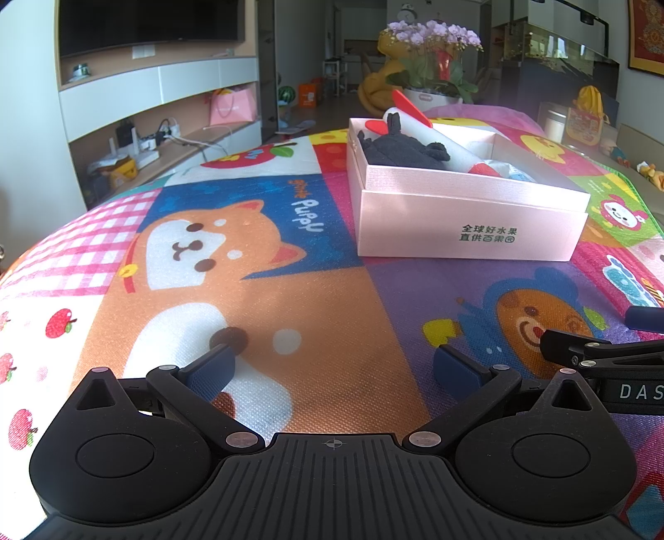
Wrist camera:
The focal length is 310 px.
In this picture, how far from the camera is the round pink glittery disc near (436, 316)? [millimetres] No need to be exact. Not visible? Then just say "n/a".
n/a

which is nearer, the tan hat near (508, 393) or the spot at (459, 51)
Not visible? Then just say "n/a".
n/a

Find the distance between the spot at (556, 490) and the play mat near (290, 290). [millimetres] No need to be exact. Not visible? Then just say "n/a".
around 177 mm

